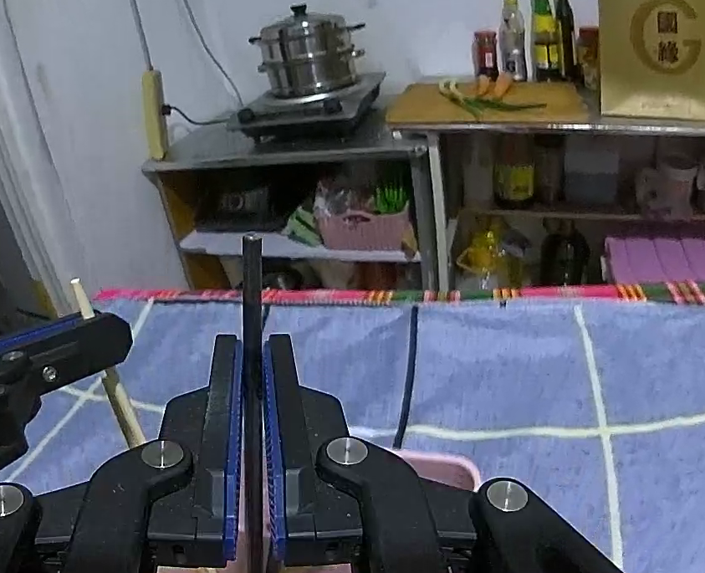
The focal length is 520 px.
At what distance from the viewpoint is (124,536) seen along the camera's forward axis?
0.061 meters

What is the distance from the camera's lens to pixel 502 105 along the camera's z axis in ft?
3.372

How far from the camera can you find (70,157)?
1.026 m

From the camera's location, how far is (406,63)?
4.583 ft

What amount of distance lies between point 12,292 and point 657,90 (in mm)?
2266

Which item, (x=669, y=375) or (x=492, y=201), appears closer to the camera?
(x=669, y=375)

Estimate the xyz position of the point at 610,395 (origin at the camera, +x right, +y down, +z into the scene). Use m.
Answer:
(0.223, 0.096, 0.393)

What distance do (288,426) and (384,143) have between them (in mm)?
1033

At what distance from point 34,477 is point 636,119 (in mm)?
1140

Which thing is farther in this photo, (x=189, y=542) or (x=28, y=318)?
(x=28, y=318)

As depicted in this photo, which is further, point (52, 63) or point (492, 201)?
point (492, 201)

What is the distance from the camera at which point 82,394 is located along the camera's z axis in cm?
47.7

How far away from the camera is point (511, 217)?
1.451 meters

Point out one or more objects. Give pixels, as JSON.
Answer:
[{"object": "dark chopstick", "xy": [252, 279]}]

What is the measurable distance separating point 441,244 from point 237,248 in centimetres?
55.5

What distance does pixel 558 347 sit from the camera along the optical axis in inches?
17.79

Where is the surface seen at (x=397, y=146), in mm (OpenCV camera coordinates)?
(100, -287, 1048)

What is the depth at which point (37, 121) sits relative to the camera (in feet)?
3.090
